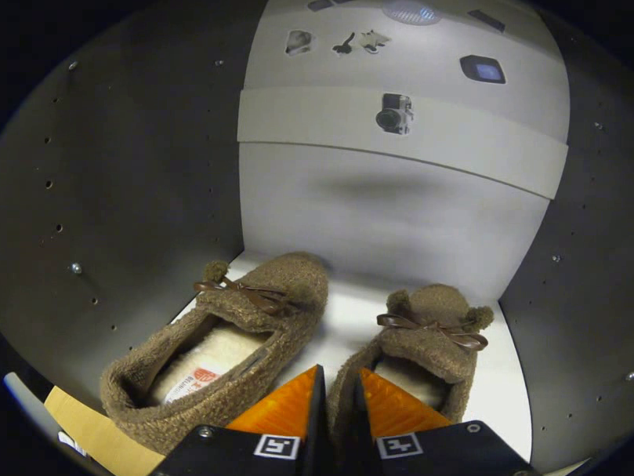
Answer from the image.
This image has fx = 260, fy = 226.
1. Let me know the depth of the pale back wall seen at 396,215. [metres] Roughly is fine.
About 0.25 m from the camera.
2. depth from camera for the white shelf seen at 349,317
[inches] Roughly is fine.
Estimated at 9 in.
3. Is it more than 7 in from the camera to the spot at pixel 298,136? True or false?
true
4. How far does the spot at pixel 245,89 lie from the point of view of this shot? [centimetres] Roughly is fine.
About 23 cm from the camera.
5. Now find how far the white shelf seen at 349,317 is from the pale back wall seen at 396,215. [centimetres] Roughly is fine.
It comes to 12 cm.
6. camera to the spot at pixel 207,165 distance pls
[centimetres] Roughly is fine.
Somewhere near 22 cm.
